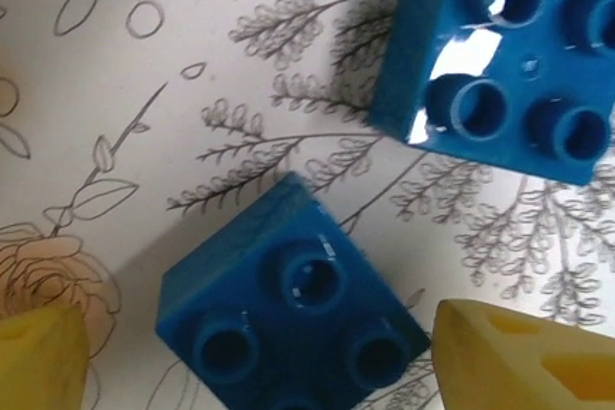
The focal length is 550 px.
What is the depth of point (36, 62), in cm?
9.2
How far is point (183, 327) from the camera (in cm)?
8.2
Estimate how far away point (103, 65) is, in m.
0.09
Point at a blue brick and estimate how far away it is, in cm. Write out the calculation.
Pixel: (280, 315)
Edge pixels: (213, 236), (351, 406)
Apparent size = sqrt((351 - 213)^2 + (406 - 236)^2) = 219 px
Physical size: about 3.5 cm
Distance = focal length * physical size / apparent size = 550 * 3.5 / 219 = 8.8 cm
